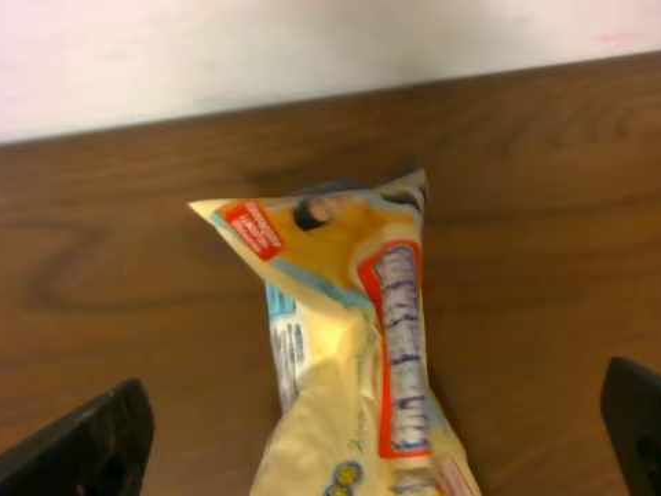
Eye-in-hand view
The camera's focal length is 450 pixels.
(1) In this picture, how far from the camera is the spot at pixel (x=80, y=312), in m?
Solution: 0.254 meters.
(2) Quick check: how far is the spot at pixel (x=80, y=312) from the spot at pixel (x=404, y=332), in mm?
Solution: 182 millimeters.
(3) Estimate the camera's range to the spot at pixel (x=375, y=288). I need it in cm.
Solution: 18.9 centimeters.
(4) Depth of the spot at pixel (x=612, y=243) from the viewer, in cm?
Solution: 27.0 centimeters.
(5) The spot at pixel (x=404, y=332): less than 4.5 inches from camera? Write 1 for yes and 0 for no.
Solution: 0
